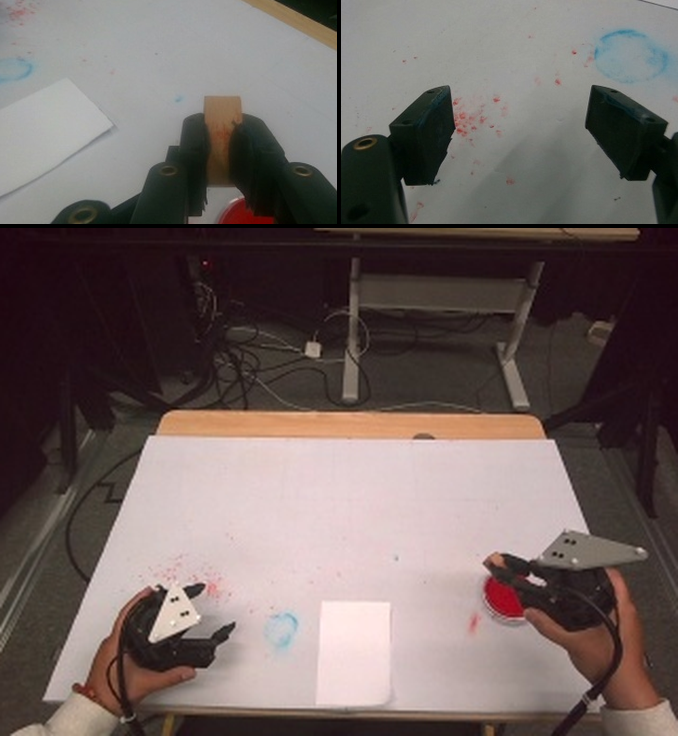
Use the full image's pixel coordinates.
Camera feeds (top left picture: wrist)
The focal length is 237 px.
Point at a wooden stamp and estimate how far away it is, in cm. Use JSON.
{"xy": [222, 120], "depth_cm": 10.6}
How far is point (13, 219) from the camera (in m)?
0.190
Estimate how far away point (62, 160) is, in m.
0.223
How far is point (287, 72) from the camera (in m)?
0.340
